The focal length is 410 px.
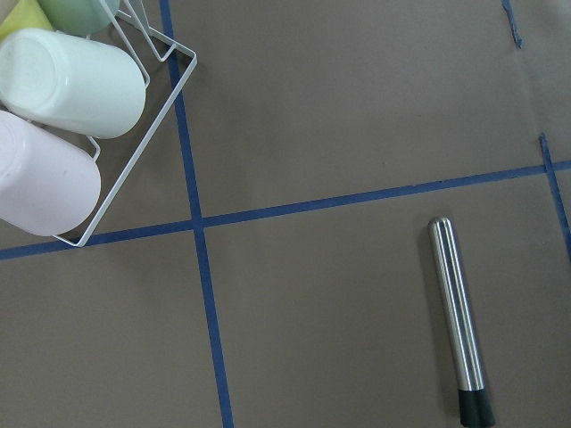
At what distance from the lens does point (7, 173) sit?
0.801ft

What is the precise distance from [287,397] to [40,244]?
0.922 feet

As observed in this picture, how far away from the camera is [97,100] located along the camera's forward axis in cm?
28.9

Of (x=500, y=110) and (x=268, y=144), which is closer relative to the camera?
(x=268, y=144)

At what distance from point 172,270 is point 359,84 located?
11.19 inches

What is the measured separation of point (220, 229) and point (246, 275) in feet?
0.177

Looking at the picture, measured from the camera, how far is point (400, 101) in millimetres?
467

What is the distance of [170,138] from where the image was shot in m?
0.428

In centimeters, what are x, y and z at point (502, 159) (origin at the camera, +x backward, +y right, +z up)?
(-47.2, 24.7, 6.5)

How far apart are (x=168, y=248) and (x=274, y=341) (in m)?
0.141

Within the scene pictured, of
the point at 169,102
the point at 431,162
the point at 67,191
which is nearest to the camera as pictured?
the point at 67,191

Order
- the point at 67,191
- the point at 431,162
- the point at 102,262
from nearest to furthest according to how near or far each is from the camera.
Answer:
the point at 67,191 → the point at 102,262 → the point at 431,162

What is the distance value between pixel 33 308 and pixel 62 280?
35mm

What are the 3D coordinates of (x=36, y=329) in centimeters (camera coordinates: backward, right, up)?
(-38.7, -23.4, -10.6)

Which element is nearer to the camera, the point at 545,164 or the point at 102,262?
the point at 102,262

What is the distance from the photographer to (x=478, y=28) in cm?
49.3

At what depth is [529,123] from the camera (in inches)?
19.03

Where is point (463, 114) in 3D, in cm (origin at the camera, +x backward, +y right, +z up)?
(-47.4, 20.3, 11.7)

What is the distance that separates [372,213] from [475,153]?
0.142 meters

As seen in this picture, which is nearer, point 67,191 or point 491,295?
point 67,191

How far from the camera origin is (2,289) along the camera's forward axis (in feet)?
1.273

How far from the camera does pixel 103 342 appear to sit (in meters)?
0.393

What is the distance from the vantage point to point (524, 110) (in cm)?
48.5
